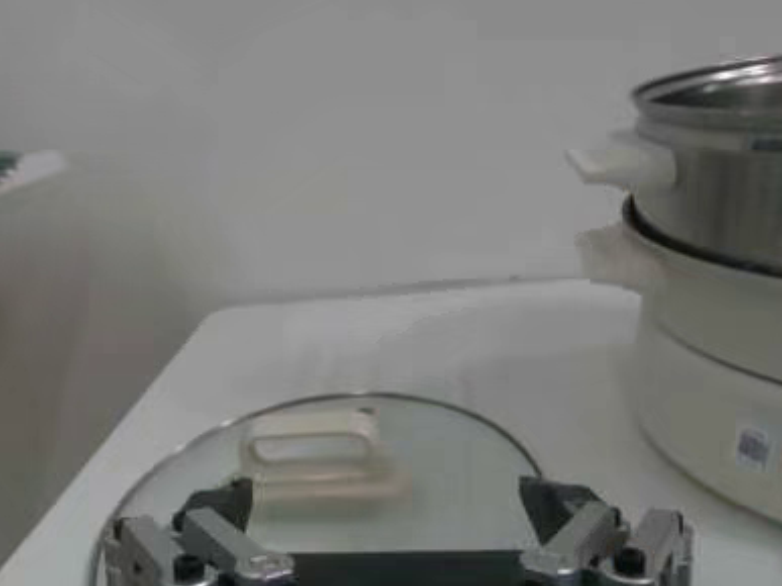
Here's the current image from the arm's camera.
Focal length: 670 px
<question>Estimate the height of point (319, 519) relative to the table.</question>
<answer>About 0.0 centimeters.</answer>
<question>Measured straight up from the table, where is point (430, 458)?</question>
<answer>About 0.0 centimeters.</answer>
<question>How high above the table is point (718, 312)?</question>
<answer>About 12.2 centimeters.</answer>
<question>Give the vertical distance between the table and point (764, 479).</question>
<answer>About 3.8 centimeters.</answer>
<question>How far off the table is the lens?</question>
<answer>About 27.4 centimeters.</answer>
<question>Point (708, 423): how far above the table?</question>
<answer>About 5.4 centimeters.</answer>
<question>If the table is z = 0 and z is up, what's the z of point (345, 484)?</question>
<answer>About 3.1 centimeters.</answer>
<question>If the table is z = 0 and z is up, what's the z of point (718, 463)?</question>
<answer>About 3.3 centimeters.</answer>
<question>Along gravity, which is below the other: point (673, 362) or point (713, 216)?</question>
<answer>Point (673, 362).</answer>
